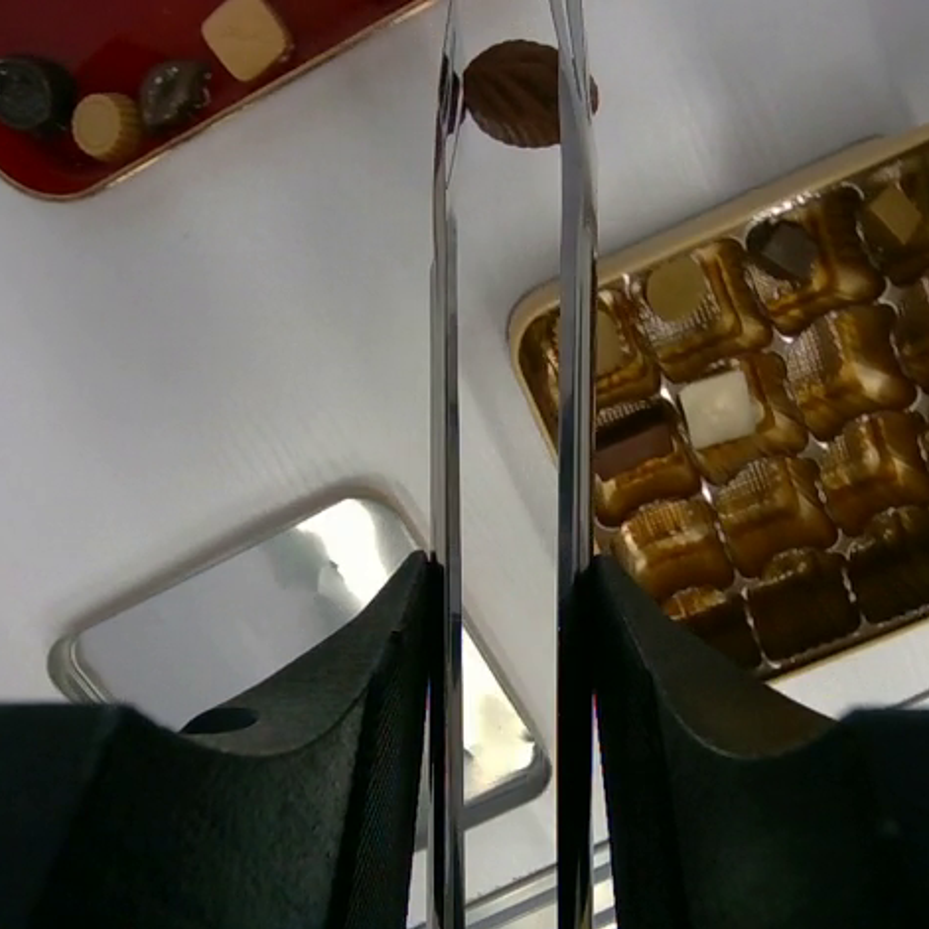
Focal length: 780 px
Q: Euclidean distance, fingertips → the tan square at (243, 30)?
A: 23.5 cm
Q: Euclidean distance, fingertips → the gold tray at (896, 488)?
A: 22.5 cm
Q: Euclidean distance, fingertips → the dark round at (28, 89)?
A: 26.2 cm
